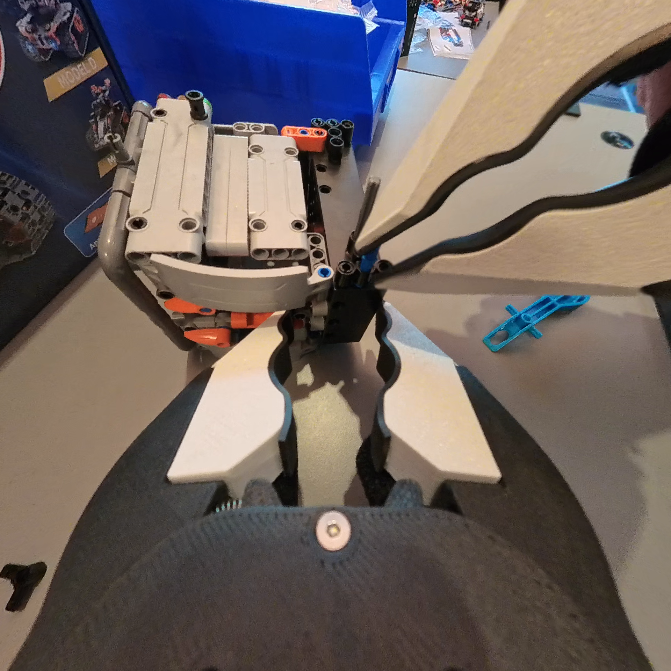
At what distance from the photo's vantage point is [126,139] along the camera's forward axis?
0.375ft

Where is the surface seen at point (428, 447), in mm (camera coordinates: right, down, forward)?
(22, 27, 67)

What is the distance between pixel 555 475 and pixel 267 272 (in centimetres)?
9.5

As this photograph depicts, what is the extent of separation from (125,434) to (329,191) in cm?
16.8

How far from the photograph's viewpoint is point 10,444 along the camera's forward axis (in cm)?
14.7

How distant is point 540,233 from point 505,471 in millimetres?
53

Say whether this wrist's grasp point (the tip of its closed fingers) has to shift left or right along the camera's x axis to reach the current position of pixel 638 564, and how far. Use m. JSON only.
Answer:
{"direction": "right", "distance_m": 0.148}

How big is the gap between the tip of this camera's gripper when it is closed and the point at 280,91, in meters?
0.194

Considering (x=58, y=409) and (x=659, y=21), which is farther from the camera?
(x=58, y=409)

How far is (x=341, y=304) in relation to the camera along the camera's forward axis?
0.417 feet

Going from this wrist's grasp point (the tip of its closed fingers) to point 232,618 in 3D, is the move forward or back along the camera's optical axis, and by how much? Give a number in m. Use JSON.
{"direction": "back", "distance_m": 0.112}

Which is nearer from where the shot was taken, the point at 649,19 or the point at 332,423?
the point at 649,19

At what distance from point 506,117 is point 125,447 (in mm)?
201

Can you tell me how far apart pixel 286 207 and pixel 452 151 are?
74mm

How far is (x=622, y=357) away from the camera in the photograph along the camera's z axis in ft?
0.626

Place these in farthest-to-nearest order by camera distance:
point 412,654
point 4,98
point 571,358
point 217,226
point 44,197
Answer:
point 571,358 → point 44,197 → point 4,98 → point 217,226 → point 412,654

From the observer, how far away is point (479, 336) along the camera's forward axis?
192mm

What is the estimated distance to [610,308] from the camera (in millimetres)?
210

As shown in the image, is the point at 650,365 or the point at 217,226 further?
the point at 650,365

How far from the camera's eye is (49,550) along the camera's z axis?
0.420 feet

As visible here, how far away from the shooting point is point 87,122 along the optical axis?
0.169m

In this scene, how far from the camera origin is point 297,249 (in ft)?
0.381

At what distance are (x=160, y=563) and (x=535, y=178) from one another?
379 millimetres

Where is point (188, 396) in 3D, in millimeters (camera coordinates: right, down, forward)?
(-42, 18, 81)

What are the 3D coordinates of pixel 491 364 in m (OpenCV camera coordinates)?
(0.102, 0.019, 0.184)

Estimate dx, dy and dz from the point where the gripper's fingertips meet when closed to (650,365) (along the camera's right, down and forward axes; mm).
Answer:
(211, 36, 38)

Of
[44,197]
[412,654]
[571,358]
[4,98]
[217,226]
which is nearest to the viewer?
[412,654]
